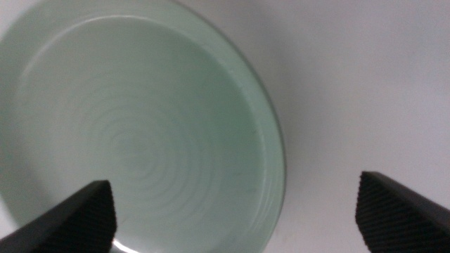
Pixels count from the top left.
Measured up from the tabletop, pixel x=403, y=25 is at 0 centimetres.
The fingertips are 7 centimetres off the tabletop.
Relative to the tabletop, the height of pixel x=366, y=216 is 6 centimetres.
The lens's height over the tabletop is 18 centimetres.
